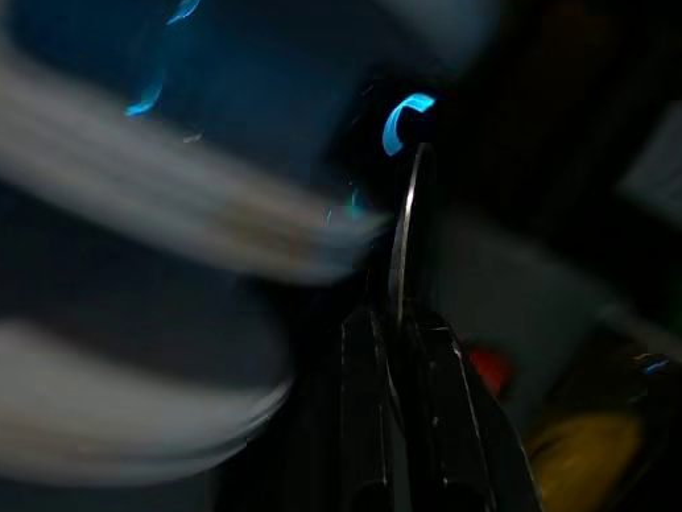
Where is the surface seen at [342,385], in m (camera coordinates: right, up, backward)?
(0.000, -0.019, -0.080)

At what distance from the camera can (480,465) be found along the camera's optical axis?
69 mm

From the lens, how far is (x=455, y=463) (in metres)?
0.069

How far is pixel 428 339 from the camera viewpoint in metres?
0.087

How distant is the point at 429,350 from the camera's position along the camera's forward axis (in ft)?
0.278

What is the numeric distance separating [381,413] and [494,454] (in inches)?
0.62

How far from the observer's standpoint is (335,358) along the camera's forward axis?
8.6cm

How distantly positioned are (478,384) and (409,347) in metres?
0.014

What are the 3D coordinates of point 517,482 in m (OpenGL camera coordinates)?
(0.022, -0.028, -0.068)

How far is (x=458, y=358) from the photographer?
0.277ft

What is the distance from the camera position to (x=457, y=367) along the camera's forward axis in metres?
0.082

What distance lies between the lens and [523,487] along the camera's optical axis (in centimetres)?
6.7

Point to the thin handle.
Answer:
(408, 222)
